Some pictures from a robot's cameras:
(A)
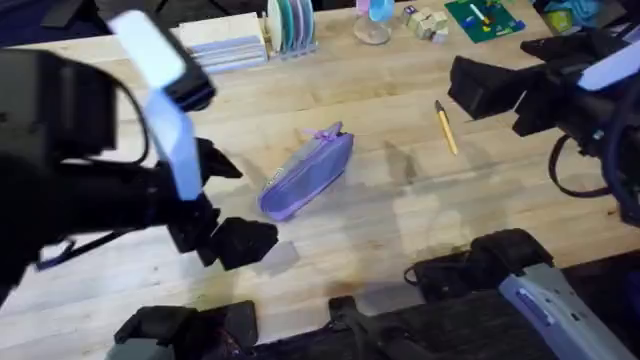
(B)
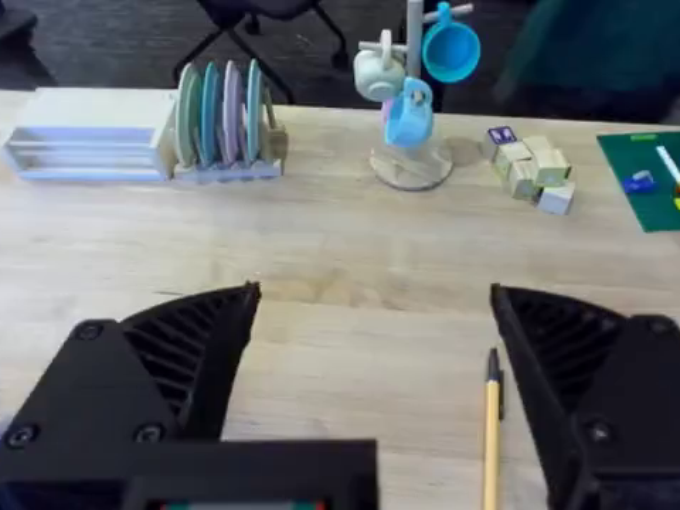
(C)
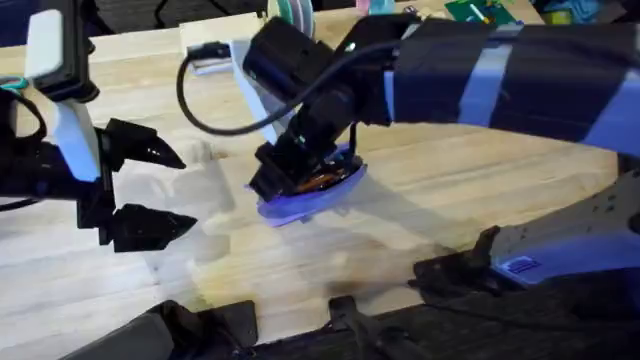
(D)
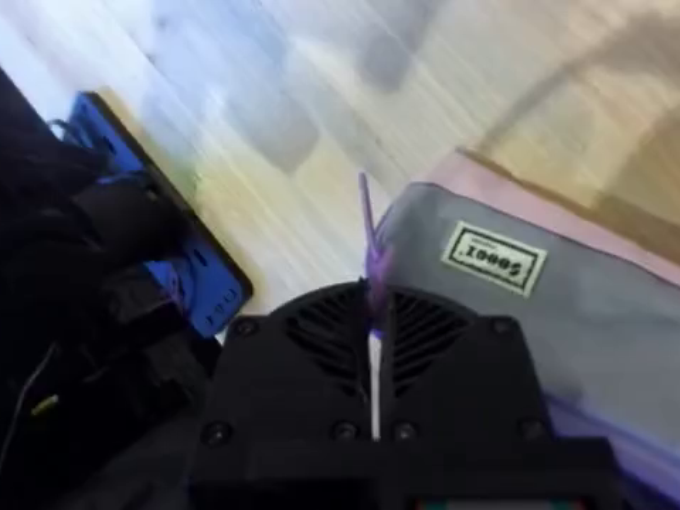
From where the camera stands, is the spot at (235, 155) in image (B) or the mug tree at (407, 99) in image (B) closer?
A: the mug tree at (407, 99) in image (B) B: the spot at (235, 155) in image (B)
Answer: A
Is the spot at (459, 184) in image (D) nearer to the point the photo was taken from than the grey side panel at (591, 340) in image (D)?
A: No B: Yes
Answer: A
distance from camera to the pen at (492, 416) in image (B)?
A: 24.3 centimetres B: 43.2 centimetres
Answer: B
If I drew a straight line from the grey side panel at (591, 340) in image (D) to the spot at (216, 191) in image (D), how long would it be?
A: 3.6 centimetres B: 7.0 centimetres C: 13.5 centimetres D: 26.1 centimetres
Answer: D
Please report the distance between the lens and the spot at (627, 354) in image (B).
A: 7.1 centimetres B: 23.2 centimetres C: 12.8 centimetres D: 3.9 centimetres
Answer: C
